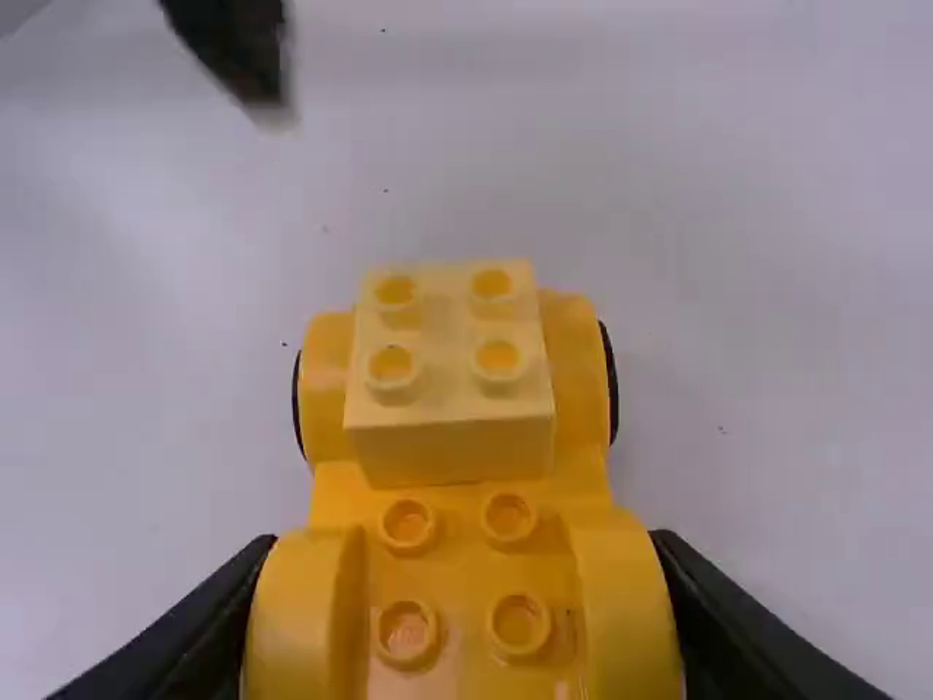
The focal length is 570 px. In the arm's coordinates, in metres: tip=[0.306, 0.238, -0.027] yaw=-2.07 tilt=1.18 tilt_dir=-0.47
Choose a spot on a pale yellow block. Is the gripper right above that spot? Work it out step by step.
Pale yellow block: at (449, 372)
Spot straight below the gripper: (472, 566)
Gap right in the picture ≈ -0.001 m
Gap up in the picture ≈ 0.014 m
Picture right, in the arm's axes = (cos(yaw), sin(yaw)) = (cos(-2.07), sin(-2.07)) = (-0.479, -0.878)
Picture up, in the arm's axes = (-sin(yaw), cos(yaw)) = (0.878, -0.479)
Move = gap right · picture right + gap up · picture up = -0.001 · (-0.479, -0.878) + 0.014 · (0.878, -0.479) = (0.013, -0.006) m
Target = tip + move = (0.306, 0.238) + (0.013, -0.006) = (0.319, 0.232) m
Length of the move = √(0.013² + (-0.006)²) = 0.014 m
Lined up (within 0.02 m)? 0.014 < 0.02, so yes
